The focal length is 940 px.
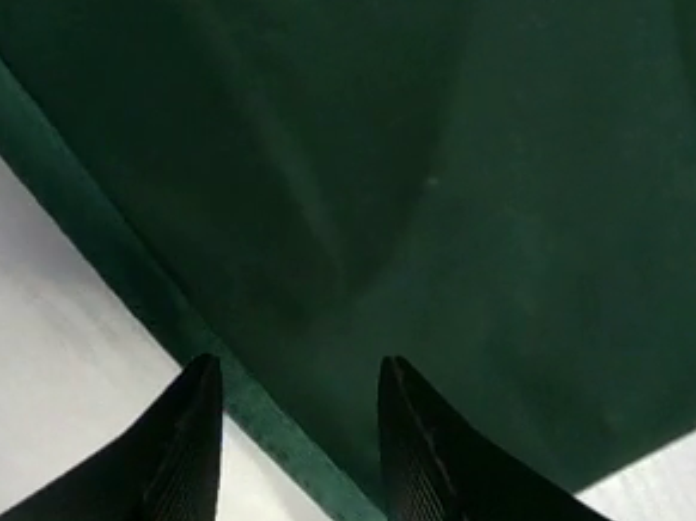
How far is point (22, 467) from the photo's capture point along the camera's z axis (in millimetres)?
166

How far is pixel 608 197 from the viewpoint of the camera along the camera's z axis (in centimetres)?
16.7

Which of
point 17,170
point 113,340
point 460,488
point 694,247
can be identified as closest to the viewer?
point 460,488

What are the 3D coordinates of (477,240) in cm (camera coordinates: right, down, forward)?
(2.2, -0.4, 16.4)

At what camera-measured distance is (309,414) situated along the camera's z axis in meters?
0.178

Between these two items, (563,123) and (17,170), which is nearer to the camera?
(17,170)

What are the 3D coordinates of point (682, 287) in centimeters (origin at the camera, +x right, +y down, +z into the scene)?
(6.5, 0.5, 18.3)

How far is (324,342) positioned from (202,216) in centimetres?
3.5

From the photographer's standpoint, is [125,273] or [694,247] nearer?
[125,273]

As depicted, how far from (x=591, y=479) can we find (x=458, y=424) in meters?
0.109

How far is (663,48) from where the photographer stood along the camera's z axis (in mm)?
154

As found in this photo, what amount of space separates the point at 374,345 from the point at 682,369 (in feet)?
0.230

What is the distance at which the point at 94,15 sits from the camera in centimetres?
12.7

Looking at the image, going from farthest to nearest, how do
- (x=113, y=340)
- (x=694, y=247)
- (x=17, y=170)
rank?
(x=694, y=247) → (x=113, y=340) → (x=17, y=170)

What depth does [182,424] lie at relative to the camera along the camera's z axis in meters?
0.111

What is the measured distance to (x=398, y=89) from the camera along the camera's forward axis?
0.475ft

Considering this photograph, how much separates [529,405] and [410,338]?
0.113ft

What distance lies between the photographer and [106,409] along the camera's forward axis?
0.537 ft

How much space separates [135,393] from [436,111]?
0.071 meters

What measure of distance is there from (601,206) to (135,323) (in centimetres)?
8.3

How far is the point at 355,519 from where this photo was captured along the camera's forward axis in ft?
0.649

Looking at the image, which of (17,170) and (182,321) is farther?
(182,321)

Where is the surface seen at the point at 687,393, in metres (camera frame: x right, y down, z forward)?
(0.073, 0.029, 0.203)
